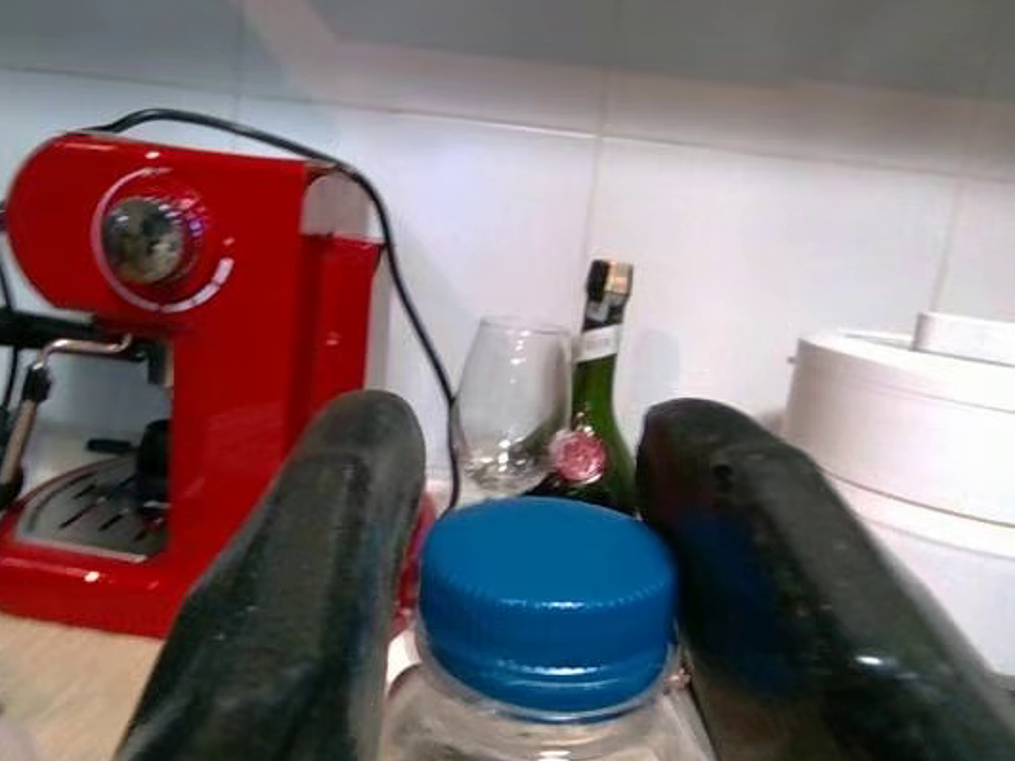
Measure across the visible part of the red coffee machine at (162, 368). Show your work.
Real size: about 26.8 cm
Endpoints: (126, 632), (193, 149)
Size in pixels = sqrt((193 - 126)^2 + (632 - 149)^2) = 488 px
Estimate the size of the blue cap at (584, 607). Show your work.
Real size: about 2.6 cm
Endpoints: (421, 596), (673, 614)
Size in pixels = sqrt((673 - 421)^2 + (614 - 596)^2) = 253 px
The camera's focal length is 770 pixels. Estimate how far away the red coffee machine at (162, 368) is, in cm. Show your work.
Distance = focal length * real size / size in pixels = 770 * 26.8 / 488 = 42.3 cm
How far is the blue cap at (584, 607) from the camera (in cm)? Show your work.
Distance = focal length * real size / size in pixels = 770 * 2.6 / 253 = 7.9 cm
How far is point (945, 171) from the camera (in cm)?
60.6
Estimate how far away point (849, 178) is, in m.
0.606
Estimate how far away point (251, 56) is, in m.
0.603
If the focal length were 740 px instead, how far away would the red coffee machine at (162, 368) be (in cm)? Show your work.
Distance = focal length * real size / size in pixels = 740 * 26.8 / 488 = 40.6 cm
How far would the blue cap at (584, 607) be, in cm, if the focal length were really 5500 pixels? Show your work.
Distance = focal length * real size / size in pixels = 5500 * 2.6 / 253 = 56.5 cm
